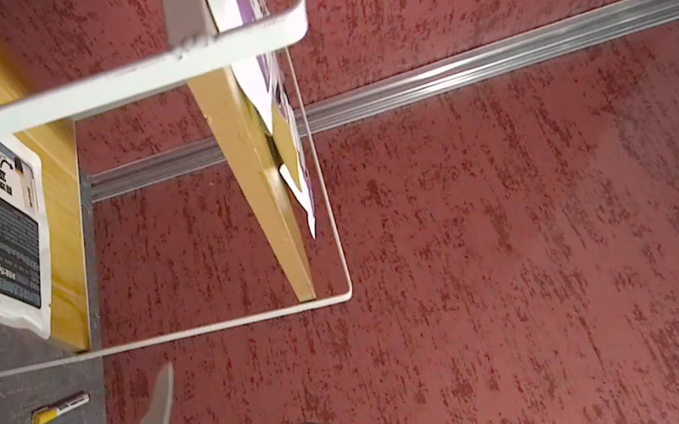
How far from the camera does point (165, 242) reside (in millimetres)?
922

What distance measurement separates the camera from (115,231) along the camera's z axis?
0.934m

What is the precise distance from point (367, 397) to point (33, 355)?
44.5 cm

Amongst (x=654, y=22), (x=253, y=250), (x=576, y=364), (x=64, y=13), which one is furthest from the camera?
(x=654, y=22)

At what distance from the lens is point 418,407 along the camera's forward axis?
2.686 ft

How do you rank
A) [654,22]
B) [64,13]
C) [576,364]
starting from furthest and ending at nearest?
1. [654,22]
2. [576,364]
3. [64,13]

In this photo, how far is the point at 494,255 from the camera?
0.889 meters

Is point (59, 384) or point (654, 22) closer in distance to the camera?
point (59, 384)

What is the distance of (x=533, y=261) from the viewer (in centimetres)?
88.5

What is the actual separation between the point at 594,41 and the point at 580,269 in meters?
0.327

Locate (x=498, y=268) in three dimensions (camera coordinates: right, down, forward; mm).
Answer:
(194, 70, 883)

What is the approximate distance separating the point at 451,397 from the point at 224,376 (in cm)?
29.8

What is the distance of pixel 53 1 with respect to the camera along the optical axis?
61.0cm

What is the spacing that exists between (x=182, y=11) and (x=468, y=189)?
80.5cm

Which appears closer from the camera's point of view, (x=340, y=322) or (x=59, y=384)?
(x=59, y=384)

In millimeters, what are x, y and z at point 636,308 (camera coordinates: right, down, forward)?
(336, 109, 858)

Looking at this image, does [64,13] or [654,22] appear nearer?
[64,13]

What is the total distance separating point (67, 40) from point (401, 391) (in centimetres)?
61.6

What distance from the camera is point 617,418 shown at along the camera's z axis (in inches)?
31.97

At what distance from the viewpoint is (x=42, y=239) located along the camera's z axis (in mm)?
336

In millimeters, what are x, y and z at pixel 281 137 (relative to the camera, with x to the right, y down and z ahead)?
(-29, -33, 277)

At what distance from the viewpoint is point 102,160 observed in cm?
91.9

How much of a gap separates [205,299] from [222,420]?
0.170 metres
